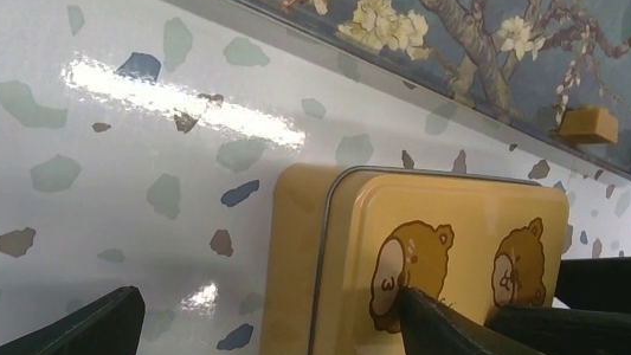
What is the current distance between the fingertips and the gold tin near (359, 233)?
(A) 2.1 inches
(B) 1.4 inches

(B)

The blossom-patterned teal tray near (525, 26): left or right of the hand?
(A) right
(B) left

(A)

